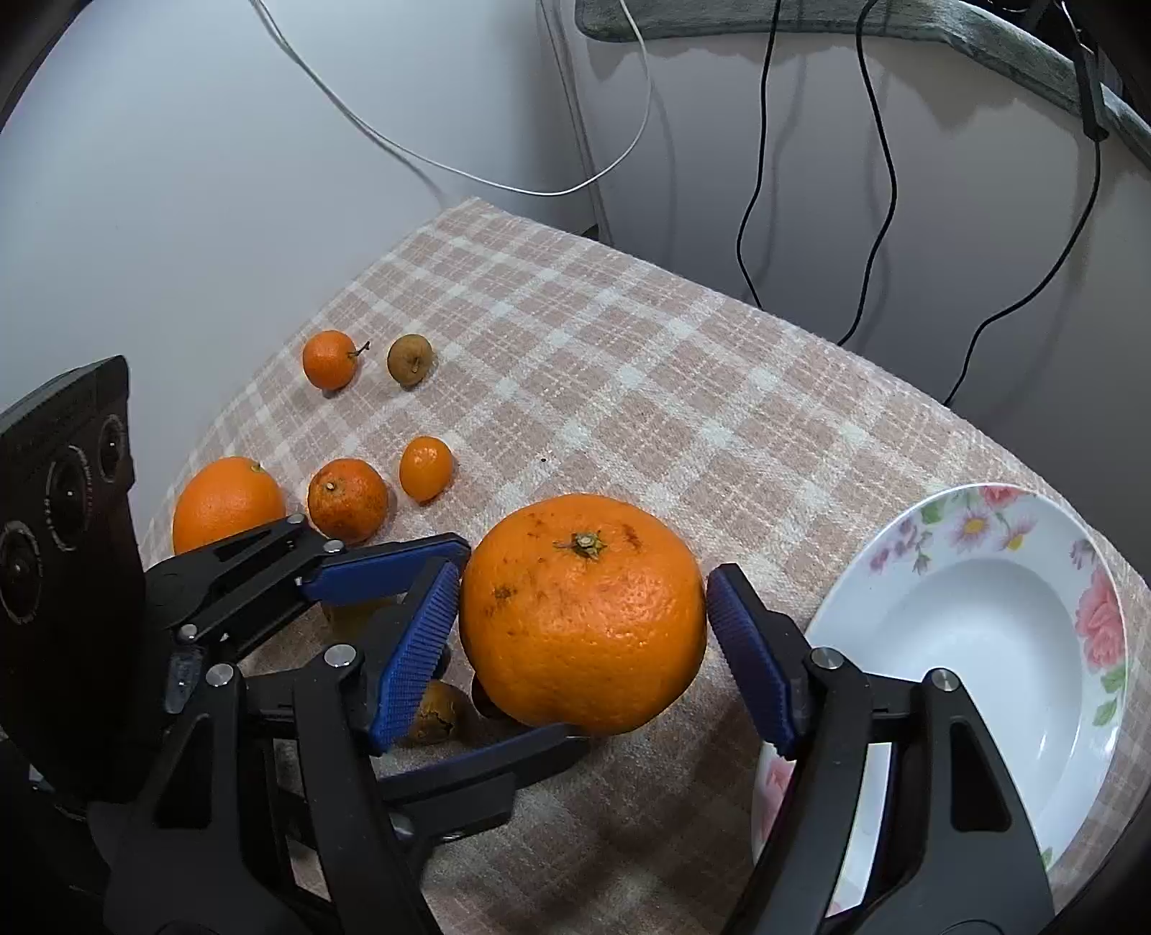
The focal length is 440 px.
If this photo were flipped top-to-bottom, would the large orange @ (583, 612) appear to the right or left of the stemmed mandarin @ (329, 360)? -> right
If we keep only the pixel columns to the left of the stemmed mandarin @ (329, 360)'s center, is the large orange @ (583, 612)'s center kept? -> no
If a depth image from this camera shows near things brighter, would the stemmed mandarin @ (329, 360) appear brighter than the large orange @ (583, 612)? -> no
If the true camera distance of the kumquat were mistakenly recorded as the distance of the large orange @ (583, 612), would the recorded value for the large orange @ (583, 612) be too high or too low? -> too high
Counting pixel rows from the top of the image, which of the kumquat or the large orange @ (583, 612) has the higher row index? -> the large orange
